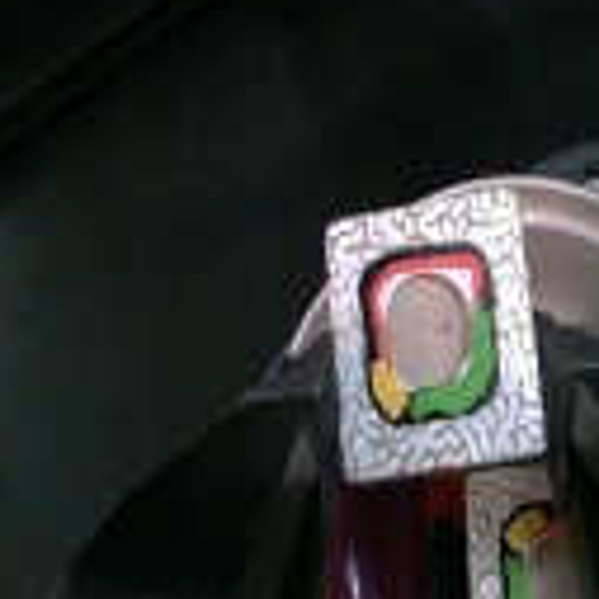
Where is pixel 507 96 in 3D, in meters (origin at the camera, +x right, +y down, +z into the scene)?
(0.085, -0.062, 0.294)

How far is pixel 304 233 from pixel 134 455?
4.03 inches

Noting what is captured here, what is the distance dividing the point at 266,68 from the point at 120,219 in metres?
0.093

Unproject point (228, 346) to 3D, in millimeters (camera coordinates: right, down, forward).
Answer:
(-30, 15, 328)

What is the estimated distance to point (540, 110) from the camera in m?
0.285

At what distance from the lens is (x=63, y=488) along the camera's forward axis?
1.133ft

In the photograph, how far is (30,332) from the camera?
388mm

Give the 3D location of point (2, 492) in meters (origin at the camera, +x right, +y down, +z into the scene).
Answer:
(-0.134, 0.066, 0.361)

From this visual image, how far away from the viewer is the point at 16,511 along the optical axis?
1.160 feet

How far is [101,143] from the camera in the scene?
414mm

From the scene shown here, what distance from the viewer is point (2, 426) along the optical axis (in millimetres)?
375

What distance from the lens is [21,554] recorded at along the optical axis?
34.4 centimetres

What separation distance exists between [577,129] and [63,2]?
13.40 inches

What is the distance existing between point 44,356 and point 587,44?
273 millimetres

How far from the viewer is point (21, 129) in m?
0.450

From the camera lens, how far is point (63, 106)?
442 millimetres
